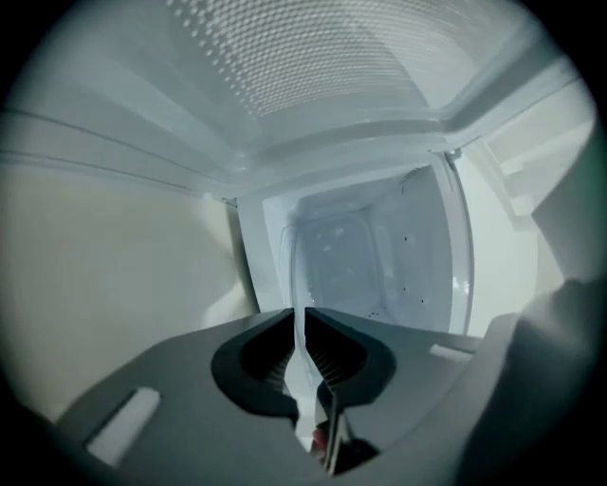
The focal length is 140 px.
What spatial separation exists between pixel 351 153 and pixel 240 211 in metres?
0.109

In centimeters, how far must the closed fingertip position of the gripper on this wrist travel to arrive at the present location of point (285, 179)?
10.9

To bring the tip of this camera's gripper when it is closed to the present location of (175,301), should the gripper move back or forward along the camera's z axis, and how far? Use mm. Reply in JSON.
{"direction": "back", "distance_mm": 38}

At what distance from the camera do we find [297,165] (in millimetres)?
99

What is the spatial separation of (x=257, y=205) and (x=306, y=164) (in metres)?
0.058

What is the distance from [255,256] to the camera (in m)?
0.132

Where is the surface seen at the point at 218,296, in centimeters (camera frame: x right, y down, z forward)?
(-7.4, 4.8, 11.1)

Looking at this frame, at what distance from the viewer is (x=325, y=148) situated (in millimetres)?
84

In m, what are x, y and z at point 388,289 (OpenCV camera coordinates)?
(0.216, 0.122, 0.318)

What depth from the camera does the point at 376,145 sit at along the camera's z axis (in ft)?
0.274

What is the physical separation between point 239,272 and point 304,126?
0.470ft

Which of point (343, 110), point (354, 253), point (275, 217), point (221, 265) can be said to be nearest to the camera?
point (343, 110)

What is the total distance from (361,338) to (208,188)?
139mm

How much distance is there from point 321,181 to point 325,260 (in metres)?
0.287

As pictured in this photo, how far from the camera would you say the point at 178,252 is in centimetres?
8.2

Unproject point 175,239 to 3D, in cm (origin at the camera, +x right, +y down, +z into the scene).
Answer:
(-8.9, -0.1, 8.2)

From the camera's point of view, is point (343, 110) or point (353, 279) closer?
point (343, 110)

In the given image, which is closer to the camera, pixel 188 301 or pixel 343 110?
pixel 343 110

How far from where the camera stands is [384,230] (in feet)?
0.946

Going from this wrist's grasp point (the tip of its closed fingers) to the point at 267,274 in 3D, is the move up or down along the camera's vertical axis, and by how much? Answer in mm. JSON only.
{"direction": "up", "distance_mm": 22}

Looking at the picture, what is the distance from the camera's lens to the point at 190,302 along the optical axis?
0.082m

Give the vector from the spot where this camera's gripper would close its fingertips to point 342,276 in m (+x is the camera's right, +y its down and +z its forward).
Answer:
(0.104, 0.043, 0.269)

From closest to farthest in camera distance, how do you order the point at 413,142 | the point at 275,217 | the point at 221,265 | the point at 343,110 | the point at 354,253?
the point at 343,110, the point at 413,142, the point at 221,265, the point at 275,217, the point at 354,253

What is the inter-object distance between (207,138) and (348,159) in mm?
96

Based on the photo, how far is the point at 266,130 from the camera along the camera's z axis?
0.202ft

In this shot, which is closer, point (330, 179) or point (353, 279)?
point (330, 179)

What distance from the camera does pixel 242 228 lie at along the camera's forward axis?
132 mm
